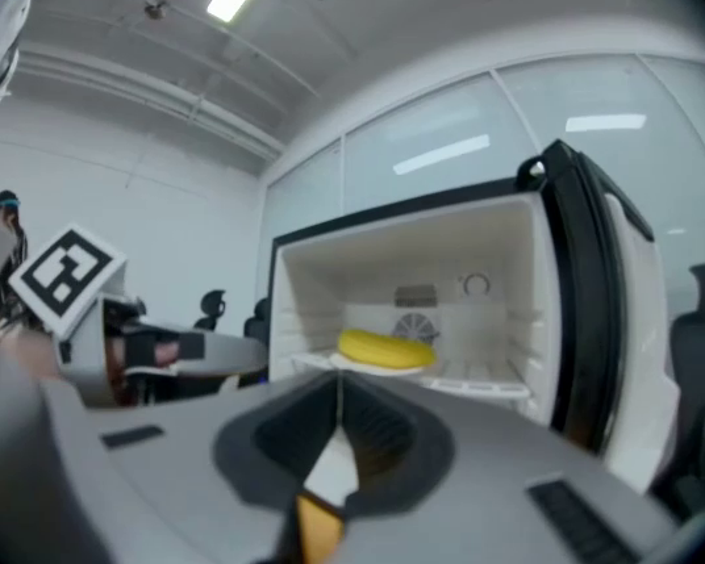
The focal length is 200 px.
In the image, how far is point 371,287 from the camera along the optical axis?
454 millimetres

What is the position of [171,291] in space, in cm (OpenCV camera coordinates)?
(-154.5, 9.2, 131.5)

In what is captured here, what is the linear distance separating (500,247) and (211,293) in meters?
1.380

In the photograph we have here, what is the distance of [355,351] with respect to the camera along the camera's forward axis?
0.287 metres

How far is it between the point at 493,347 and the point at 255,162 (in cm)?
281.8

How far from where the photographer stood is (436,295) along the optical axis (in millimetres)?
378

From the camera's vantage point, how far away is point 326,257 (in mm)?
345

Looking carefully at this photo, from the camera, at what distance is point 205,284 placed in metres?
1.556

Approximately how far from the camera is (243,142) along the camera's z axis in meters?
1.601

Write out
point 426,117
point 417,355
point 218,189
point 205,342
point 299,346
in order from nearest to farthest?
1. point 205,342
2. point 417,355
3. point 299,346
4. point 426,117
5. point 218,189

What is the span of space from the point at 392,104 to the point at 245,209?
176.7 cm

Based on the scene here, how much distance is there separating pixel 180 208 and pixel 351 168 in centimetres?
162.3

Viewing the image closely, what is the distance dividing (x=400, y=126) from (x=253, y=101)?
2.167 metres

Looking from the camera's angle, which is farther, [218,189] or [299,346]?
[218,189]

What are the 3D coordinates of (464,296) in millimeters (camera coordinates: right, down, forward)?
(211, 28, 348)

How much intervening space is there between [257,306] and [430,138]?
1.480 metres

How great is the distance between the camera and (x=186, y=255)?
143.5cm

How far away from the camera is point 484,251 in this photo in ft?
0.959

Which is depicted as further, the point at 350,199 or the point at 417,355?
the point at 350,199

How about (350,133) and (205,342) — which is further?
(350,133)

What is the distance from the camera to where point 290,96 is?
1.792 m

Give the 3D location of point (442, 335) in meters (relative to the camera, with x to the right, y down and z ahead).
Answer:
(0.173, 0.104, 0.360)

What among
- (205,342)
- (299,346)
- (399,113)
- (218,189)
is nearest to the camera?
(205,342)
